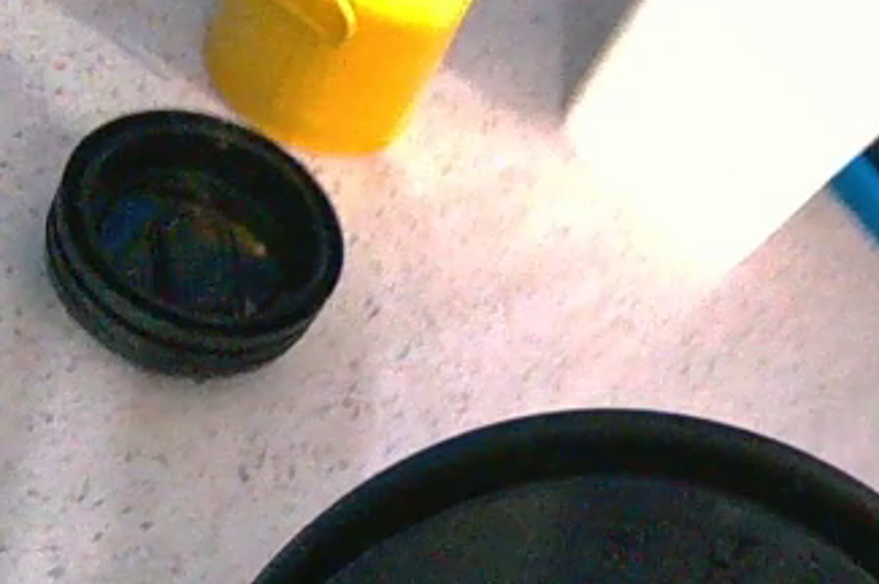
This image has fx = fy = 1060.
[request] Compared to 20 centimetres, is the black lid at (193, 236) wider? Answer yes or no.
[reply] no
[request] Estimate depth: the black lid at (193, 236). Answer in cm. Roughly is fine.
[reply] 35 centimetres
